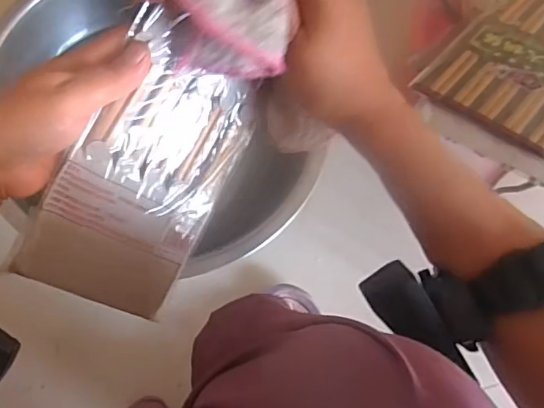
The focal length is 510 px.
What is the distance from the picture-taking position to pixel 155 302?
36.2 centimetres

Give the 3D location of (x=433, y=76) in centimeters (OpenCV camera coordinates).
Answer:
(14.2, -12.2, 52.3)

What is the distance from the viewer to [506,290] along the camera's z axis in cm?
30.2

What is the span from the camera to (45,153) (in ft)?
0.845

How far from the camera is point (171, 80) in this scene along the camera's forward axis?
0.991ft

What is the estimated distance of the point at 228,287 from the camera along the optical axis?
608 mm

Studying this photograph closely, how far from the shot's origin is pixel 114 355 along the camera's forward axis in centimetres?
57.1

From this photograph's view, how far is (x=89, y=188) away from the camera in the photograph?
0.971ft

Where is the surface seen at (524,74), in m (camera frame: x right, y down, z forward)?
(0.223, -0.124, 0.539)

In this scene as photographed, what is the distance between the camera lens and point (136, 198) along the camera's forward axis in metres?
0.320

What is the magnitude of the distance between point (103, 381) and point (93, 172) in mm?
359

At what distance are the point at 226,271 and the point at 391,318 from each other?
0.319m

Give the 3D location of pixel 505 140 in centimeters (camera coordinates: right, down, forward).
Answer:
(18.9, -5.7, 49.5)

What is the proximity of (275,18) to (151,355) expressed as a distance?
0.430 m

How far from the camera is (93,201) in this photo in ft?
0.988
